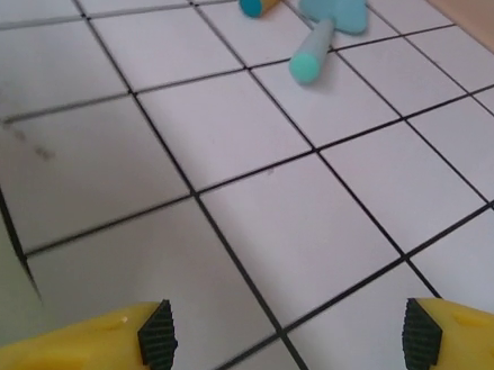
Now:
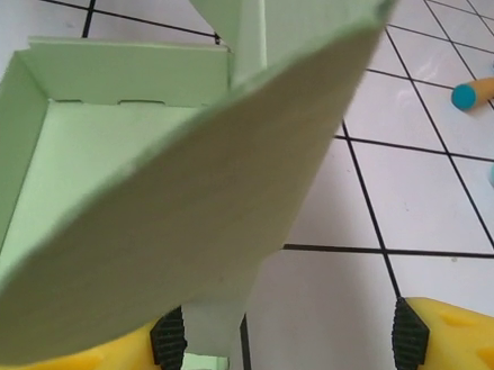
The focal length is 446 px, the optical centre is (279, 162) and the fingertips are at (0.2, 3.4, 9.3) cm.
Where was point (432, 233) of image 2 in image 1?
[243, 154]
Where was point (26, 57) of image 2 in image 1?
out of view
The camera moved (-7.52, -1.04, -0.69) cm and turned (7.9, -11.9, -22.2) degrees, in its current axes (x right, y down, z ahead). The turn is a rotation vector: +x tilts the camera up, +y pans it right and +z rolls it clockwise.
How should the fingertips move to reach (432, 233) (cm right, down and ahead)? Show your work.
Match in image 1: (243, 154)
Lens distortion: small
Without the rotation = (243, 154) rotated by (-7.9, 11.9, 22.2) degrees = (328, 219)
Shift in x = 328 - 432 = -104 px
Pixels from centre = 328 - 279 = 49 px
Depth = (focal length × move right - pixels from centre × move ahead) / shift = (446 × (-7.52) - 49 × (-0.69)) / (-104) = (-3353.92 - (-33.81)) / (-104) = -3320.11 / (-104) = 31.9 cm
Right of the camera = (x - centre x) × depth / focal length = (432 - 279) × 31.9 / 446 = 10.9 cm
Down from the camera = (y - centre y) × depth / focal length = (233 - 162) × 31.9 / 446 = 5.1 cm
From the fingertips = (right, down, depth) - fingertips = (10.9, 5.1, 31.9) - (0.2, 3.4, 9.3) = (10.7, 1.7, 22.6) cm
Would the fingertips close on that exact spot? no
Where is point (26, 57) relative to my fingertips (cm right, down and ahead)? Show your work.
Match in image 1: out of view, so can't triangulate
Depth by eye ≈ 21.9 cm
Right of the camera ≈ -12.6 cm
Down from the camera ≈ -5.2 cm
From the fingertips = (right, down, depth) - fingertips = (-12.6, -5.2, 21.9) - (0.2, 3.4, 9.3) = (-12.8, -8.6, 12.6) cm
Would the fingertips close on that exact spot? no
